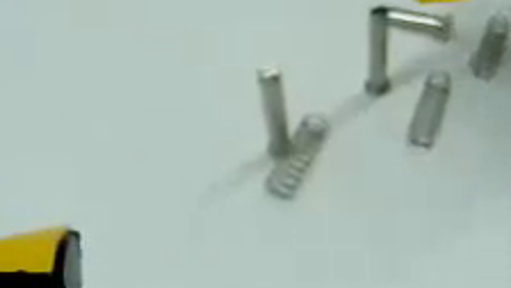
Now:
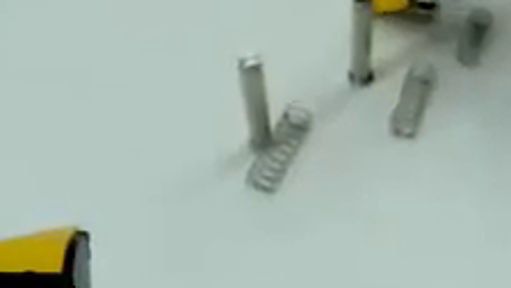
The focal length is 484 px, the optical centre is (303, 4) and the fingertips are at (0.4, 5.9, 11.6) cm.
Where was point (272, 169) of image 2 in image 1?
[291, 176]
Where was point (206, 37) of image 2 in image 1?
[222, 47]
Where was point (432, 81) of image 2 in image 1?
[449, 90]
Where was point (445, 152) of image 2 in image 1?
[460, 160]
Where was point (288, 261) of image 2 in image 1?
[304, 267]
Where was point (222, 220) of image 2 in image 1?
[238, 229]
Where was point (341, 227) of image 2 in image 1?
[356, 233]
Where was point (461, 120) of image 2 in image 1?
[477, 128]
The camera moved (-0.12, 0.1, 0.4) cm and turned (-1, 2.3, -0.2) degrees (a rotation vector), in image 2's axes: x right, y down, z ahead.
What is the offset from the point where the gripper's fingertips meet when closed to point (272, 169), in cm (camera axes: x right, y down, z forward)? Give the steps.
Same point in image 1: (291, 176)
Lens distortion: small
Without the rotation = (291, 176) rotated by (1, -2.3, 0.2) degrees = (271, 167)
Disparity in y = 167 - 169 = -2 px, too small to triangulate
Estimated depth: about 24.0 cm
Right of the camera: about -1.6 cm
Down from the camera: about 8.5 cm
Offset = (right, down, depth) - fingertips = (-1.6, 8.5, 24.0) - (0.4, 5.9, 11.6) = (-2.0, 2.6, 12.4) cm
Is that point where the fingertips would close? no
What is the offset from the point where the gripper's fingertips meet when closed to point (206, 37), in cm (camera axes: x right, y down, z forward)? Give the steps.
Same point in image 1: (222, 47)
Lens distortion: small
Without the rotation = (222, 47) rotated by (1, -2.3, 0.2) degrees = (202, 38)
Disparity in x = 202 - 206 = -4 px, too small to triangulate
Estimated depth: about 34.2 cm
Right of the camera: about -7.0 cm
Down from the camera: about 2.4 cm
Offset = (right, down, depth) - fingertips = (-7.0, 2.4, 34.2) - (0.4, 5.9, 11.6) = (-7.4, -3.5, 22.6) cm
Is that point where the fingertips would close? no
